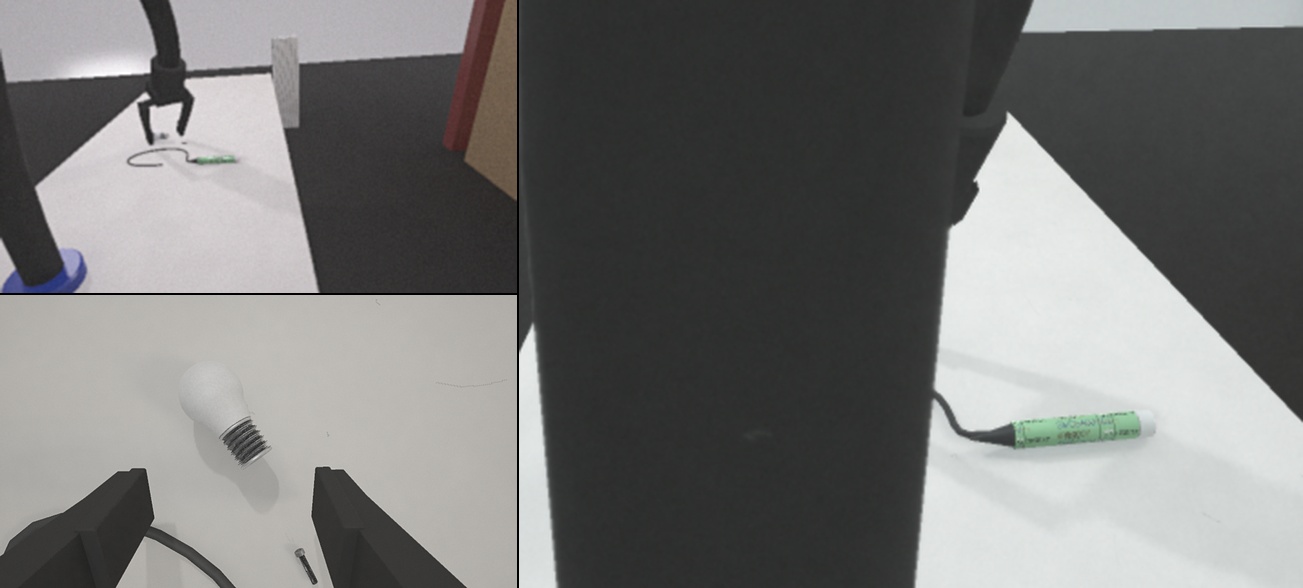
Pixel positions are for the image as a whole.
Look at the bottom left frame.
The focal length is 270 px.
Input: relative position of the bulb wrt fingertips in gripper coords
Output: left 0.3 centimetres / up 3.4 centimetres / forward 0.9 centimetres
